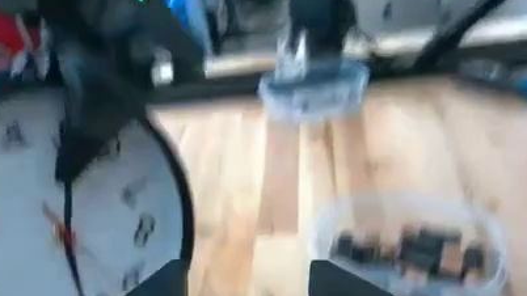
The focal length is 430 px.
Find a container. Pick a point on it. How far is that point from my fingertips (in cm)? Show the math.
Where the fingertips would meet: at (254, 279), depth ≈ 11.0 cm
Container: at (367, 212), depth ≈ 43.5 cm
Ahead = object depth - fingertip depth = 43.5 - 11.0 = 32.5 cm
Right of the fingertips ≈ 14.6 cm
Down from the fingertips ≈ -1.2 cm
Total distance = sqrt(ahead^2 + right^2 + down^2) = sqrt(32.5^2 + 14.6^2 + (-1.2)^2) = 35.6 cm
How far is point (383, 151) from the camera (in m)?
0.51
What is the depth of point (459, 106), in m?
0.54
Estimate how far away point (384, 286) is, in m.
0.34
